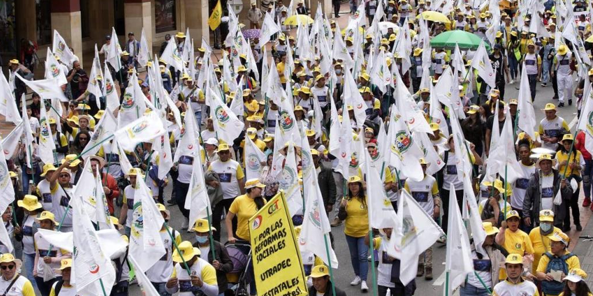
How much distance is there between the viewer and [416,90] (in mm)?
26333

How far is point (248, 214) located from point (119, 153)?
112 inches

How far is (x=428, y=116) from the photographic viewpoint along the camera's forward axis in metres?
18.0

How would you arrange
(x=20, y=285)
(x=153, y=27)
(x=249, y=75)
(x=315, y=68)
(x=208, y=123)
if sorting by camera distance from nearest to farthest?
(x=20, y=285), (x=208, y=123), (x=315, y=68), (x=249, y=75), (x=153, y=27)

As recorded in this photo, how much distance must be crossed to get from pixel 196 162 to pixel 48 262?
7.07 feet

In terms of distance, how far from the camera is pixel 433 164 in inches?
586

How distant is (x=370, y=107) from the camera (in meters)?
19.9

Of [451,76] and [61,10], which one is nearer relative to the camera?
[451,76]

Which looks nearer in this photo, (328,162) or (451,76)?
(328,162)

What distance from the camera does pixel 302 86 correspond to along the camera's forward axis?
828 inches

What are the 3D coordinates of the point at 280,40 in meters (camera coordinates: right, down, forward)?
(-0.39, -2.68, 28.49)

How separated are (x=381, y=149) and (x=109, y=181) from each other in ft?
11.8

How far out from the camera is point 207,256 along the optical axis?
11774 mm

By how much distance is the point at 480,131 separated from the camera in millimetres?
17832

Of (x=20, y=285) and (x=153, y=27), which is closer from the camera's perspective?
(x=20, y=285)

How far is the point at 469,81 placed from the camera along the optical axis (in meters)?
21.9

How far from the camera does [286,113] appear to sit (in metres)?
17.0

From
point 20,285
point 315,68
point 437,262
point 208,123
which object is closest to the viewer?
point 20,285

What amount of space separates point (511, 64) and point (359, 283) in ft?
52.4

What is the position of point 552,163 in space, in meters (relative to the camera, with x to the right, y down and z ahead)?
(3.14, 0.19, 14.02)

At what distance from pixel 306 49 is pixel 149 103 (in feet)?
29.6

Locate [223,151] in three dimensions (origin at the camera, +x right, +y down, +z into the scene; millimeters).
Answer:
(-943, 45, 14713)

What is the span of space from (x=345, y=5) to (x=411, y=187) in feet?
132
